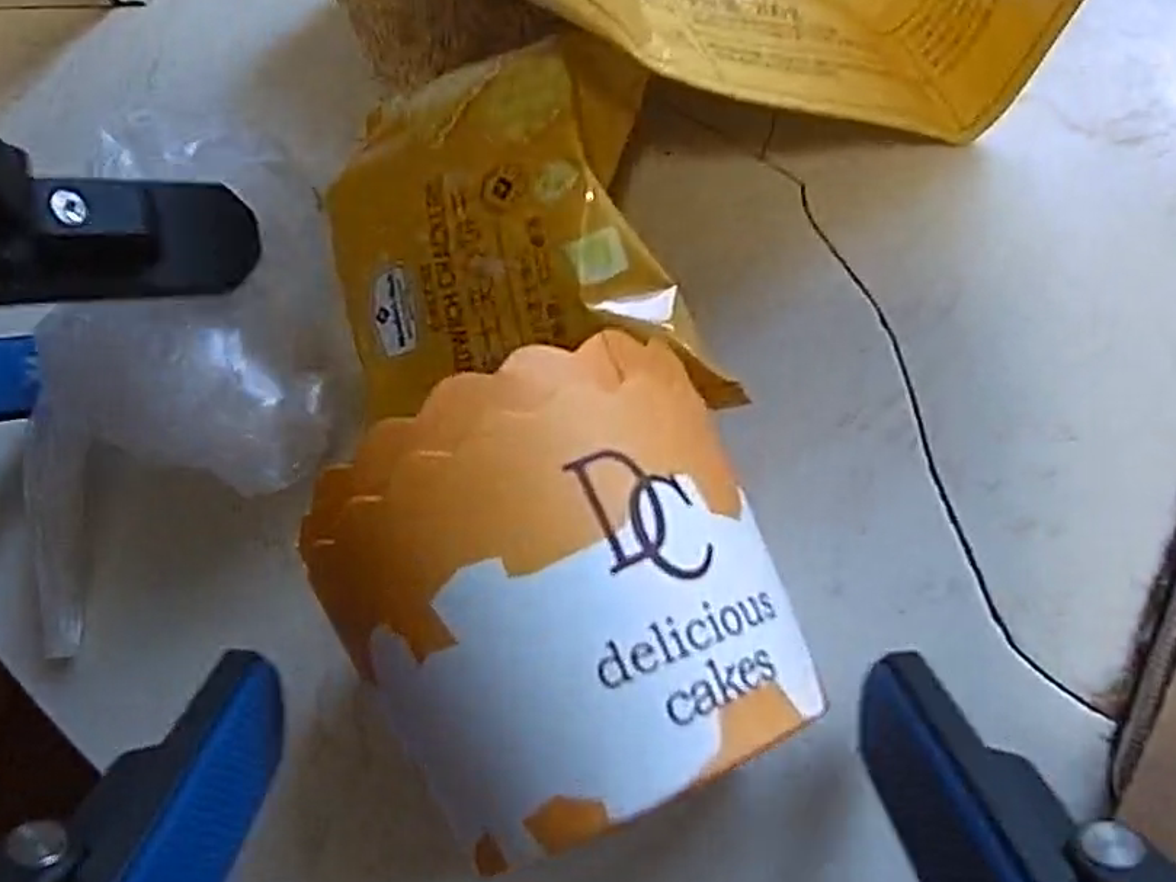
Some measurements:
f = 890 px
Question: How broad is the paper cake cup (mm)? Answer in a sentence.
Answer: The real-world width of the paper cake cup is close to 50 millimeters.

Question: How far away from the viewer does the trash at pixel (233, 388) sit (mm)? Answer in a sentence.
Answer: The trash at pixel (233, 388) has a depth from the camera of 142 millimeters.

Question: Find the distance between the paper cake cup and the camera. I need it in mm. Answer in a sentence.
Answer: Judging by eye, the paper cake cup is 93 millimeters from the camera.

